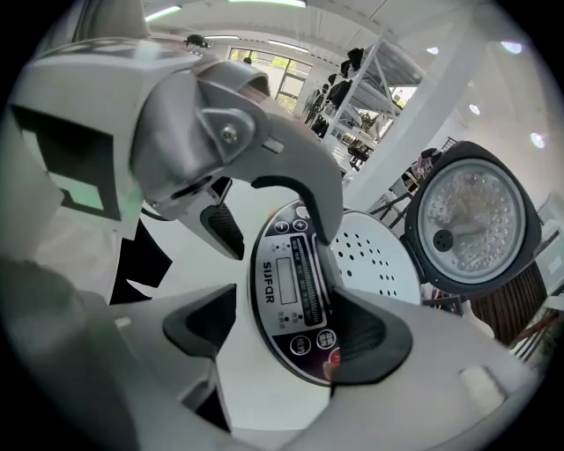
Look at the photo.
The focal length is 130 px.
Measure how much further back pixel column 232, row 204 is relative to pixel column 220, row 224. A rough figure will do.
26 cm
Which is the far one, pixel column 276, row 131 or pixel column 333, row 281?
Pixel column 333, row 281
What's the straight distance from pixel column 276, row 131 over to pixel column 220, row 224? A rough figure will do.
10 cm
Estimate the distance between the camera and pixel column 291, row 154. A rough figure will do.
7 cm
How far back from the lens is pixel column 289, row 327? A rough figure will do.
9 cm
So how far away from us is pixel column 378, row 253 in this picture? A rough figure will do.
26 cm
Pixel column 232, row 204 to pixel column 291, row 154, how far? A rough figure will do.
36 cm
